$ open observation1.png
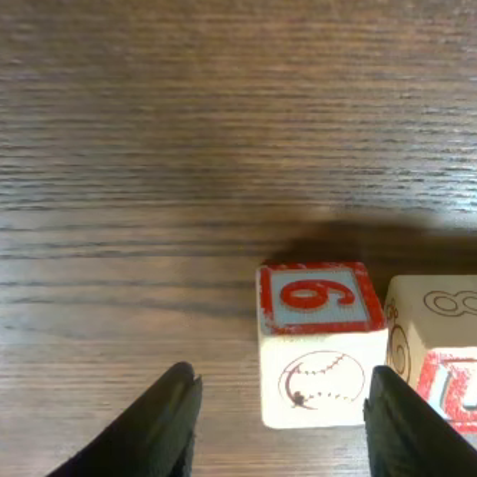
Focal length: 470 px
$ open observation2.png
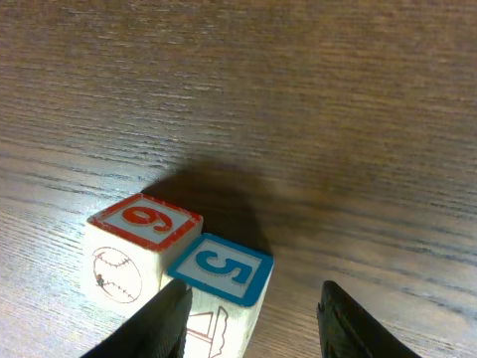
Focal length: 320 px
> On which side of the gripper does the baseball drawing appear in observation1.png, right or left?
Right.
